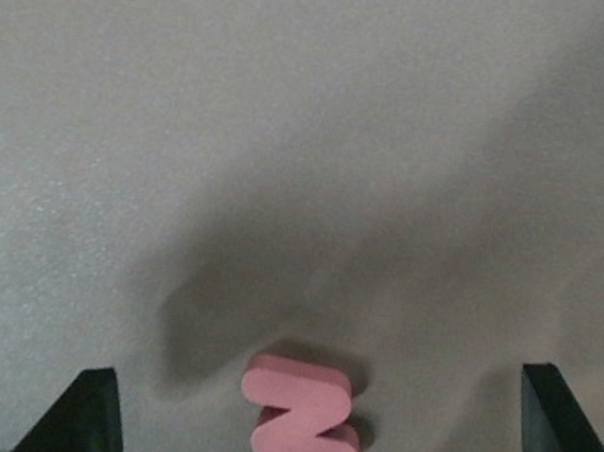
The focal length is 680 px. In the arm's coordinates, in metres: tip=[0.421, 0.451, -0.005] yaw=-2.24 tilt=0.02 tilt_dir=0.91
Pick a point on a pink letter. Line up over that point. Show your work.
Pink letter: pixel (309, 431)
Spot straight below the gripper: (321, 375)
Gap right in the image ≈ -0.003 m
Gap up in the image ≈ -0.010 m
Image right, in the arm's axes = (cos(yaw), sin(yaw)) = (cos(-2.24), sin(-2.24)) = (-0.620, -0.784)
Image up, in the arm's axes = (-sin(yaw), cos(yaw)) = (0.784, -0.620)
Move = gap right × image right + gap up × image up = -0.003 × (-0.620, -0.784) + (-0.010) × (0.784, -0.620) = (-0.006, 0.009) m
Target = tip + move = (0.421, 0.451) + (-0.006, 0.009) = (0.415, 0.460) m
Distance to move = √((-0.006)² + 0.009²) = 0.011 m
Lined up before the move (within 0.02 m)? 0.011 < 0.02, so yes
